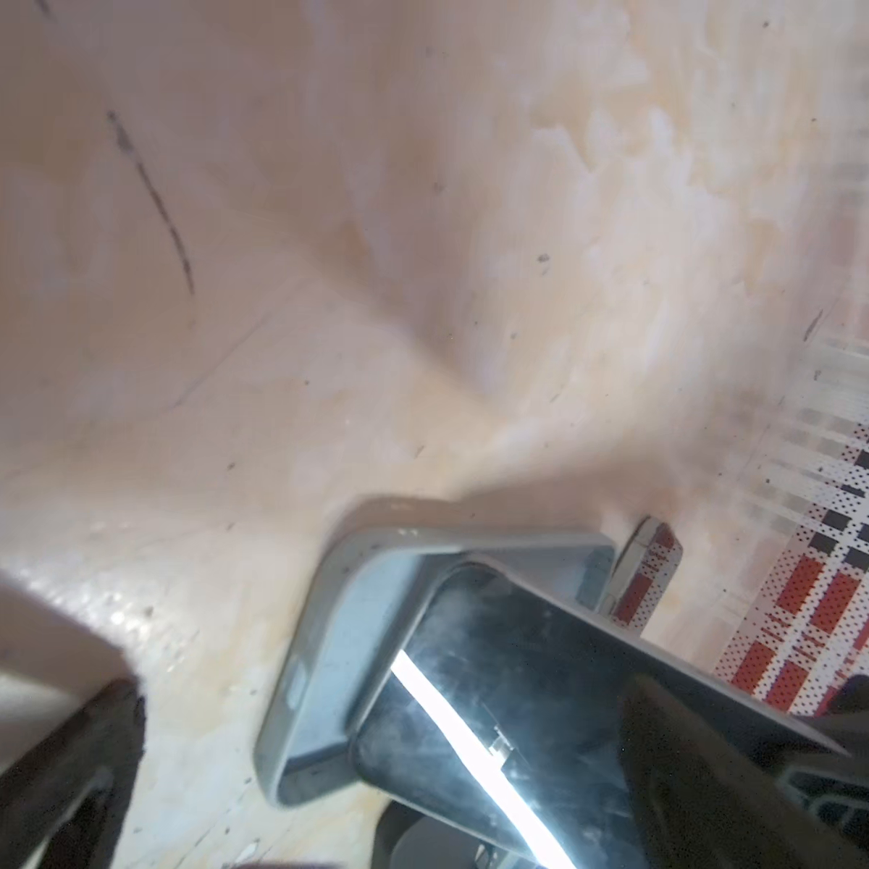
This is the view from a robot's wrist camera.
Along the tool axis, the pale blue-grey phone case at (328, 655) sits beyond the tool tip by 0.9 in.
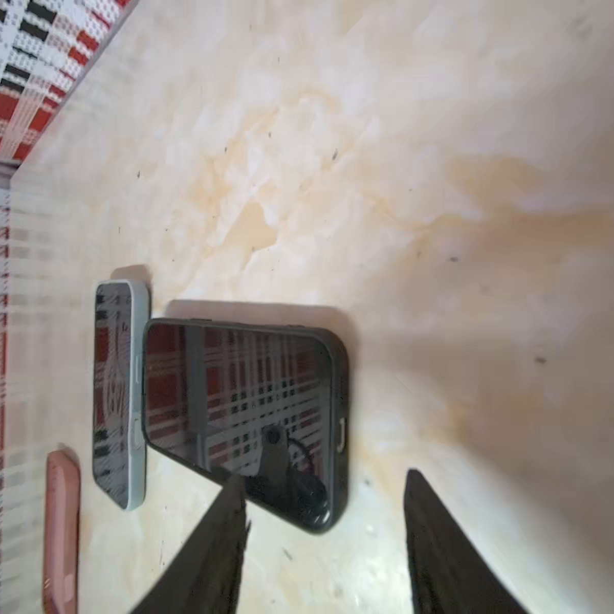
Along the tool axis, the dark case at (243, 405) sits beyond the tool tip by 2.4 in.
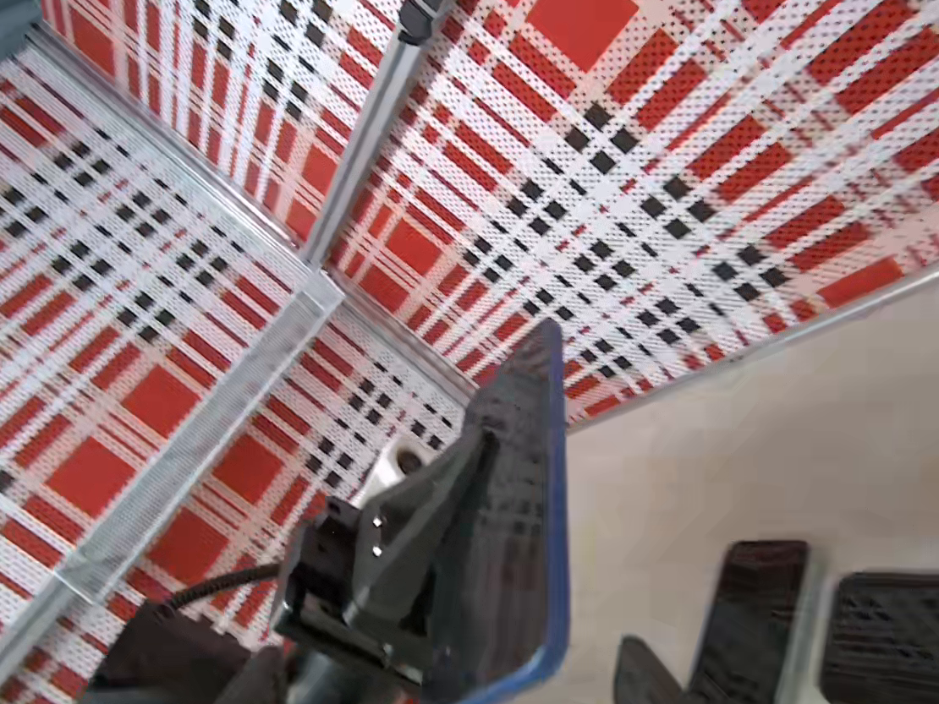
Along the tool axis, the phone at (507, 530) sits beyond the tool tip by 3.4 in.
